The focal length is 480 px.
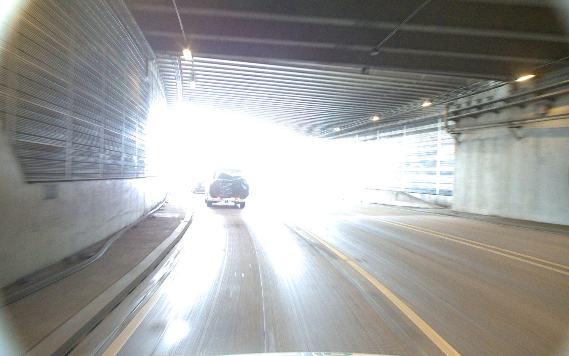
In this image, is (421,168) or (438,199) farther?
(421,168)

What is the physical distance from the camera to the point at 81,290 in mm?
5960

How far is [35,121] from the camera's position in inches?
258

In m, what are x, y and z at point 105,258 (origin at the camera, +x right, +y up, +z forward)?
(-3.12, -1.35, 8.11)

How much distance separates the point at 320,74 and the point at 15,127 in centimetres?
1360

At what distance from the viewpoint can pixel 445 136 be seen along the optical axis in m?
25.5

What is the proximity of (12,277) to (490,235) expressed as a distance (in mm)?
10996

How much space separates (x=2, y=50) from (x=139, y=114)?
331 inches

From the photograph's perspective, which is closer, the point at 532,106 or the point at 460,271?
the point at 460,271

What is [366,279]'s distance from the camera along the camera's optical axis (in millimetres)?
7098

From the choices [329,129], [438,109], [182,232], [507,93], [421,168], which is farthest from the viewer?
[329,129]

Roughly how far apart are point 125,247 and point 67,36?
3.87 metres

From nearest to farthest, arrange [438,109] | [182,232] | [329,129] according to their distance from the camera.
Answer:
[182,232]
[438,109]
[329,129]

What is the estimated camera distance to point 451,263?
837cm

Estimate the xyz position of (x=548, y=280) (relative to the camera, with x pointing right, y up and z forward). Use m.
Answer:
(3.82, -1.48, 7.05)

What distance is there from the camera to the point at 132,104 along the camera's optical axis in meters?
12.9

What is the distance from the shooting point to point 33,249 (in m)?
6.55

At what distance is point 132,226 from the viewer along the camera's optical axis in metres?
12.3

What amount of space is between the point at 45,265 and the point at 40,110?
213 cm

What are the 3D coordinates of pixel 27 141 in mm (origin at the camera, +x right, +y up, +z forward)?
(-3455, 419, 6313)

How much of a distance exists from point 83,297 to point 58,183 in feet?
7.91

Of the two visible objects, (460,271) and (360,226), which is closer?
(460,271)

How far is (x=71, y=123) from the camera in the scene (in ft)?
25.9
